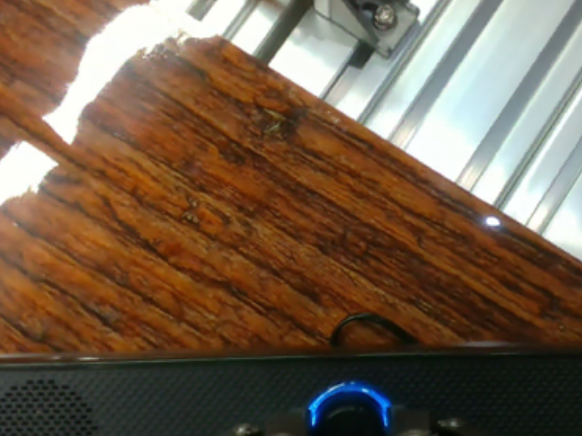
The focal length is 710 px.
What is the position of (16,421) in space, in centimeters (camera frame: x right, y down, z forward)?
(-9.9, 7.4, 26.8)

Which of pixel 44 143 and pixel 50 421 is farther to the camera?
pixel 44 143

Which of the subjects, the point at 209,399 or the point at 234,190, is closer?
the point at 209,399

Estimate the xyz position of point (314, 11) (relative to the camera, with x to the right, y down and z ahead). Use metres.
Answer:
(0.012, -0.104, 0.361)

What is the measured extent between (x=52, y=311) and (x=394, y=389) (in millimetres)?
166

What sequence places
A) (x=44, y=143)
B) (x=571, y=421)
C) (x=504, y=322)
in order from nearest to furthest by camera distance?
(x=571, y=421)
(x=504, y=322)
(x=44, y=143)

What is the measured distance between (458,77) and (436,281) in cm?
10.4

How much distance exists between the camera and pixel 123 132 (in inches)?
13.82

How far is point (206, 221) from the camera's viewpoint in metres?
0.342

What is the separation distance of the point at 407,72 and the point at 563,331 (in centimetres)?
14.8

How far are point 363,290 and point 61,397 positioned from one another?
0.136 meters

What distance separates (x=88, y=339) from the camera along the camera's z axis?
33.4 cm

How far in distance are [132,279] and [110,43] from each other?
117 mm

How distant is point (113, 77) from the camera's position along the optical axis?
356 mm

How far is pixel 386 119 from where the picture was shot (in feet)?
1.146

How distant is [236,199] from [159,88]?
0.067 meters

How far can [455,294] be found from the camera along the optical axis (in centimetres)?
32.8

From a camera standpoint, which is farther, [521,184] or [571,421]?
[521,184]

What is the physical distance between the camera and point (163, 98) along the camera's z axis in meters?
0.353

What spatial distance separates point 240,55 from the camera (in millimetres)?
356

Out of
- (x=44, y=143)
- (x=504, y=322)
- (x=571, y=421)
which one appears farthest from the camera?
(x=44, y=143)

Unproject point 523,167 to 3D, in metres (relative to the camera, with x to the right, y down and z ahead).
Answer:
(0.114, -0.025, 0.341)

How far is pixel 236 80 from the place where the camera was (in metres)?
0.353
